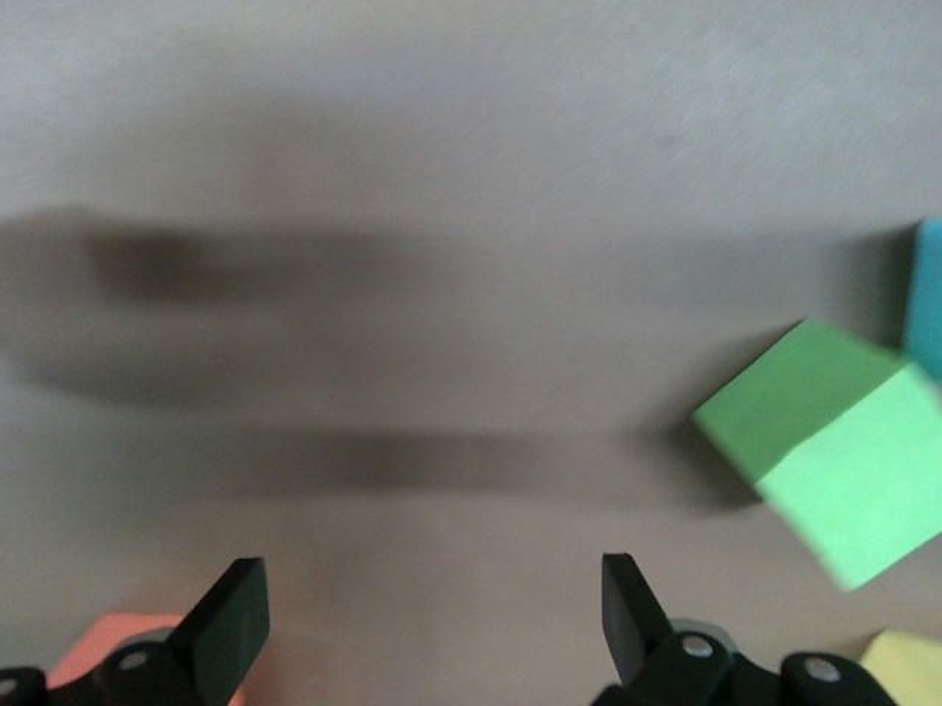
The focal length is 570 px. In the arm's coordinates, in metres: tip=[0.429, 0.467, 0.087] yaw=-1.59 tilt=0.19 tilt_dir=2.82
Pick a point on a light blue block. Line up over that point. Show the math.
Light blue block: pixel (920, 341)
Where the gripper would land: (458, 431)
Error right in the picture: about 0.186 m
Error up in the picture: about 0.042 m
Picture right, in the arm's axes = (cos(yaw), sin(yaw)) = (cos(-1.59), sin(-1.59)) = (-0.019, -1.000)
Picture up, in the arm's axes = (-sin(yaw), cos(yaw)) = (1.000, -0.019)
Move = error right * picture right + error up * picture up = 0.186 * (-0.019, -1.000) + 0.042 * (1.000, -0.019) = (0.038, -0.187) m
New position = tip + move = (0.429, 0.467) + (0.038, -0.187) = (0.467, 0.280) m
Length of the move = sqrt(0.038^2 + (-0.187)^2) = 0.191 m
Lined up before moving (within 0.02 m)? 0.191 >= 0.02, so no
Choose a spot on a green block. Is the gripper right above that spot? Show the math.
Green block: pixel (829, 422)
Where the gripper would land: (458, 431)
Error right in the picture: about 0.125 m
Error up in the picture: about 0.028 m
Picture right, in the arm's axes = (cos(yaw), sin(yaw)) = (cos(-1.59), sin(-1.59)) = (-0.019, -1.000)
Picture up, in the arm's axes = (-sin(yaw), cos(yaw)) = (1.000, -0.019)
Move = error right * picture right + error up * picture up = 0.125 * (-0.019, -1.000) + 0.028 * (1.000, -0.019) = (0.026, -0.126) m
New position = tip + move = (0.429, 0.467) + (0.026, -0.126) = (0.455, 0.341) m
Length of the move = sqrt(0.026^2 + (-0.126)^2) = 0.129 m
Lined up (within 0.02 m)? 0.129 >= 0.02, so no
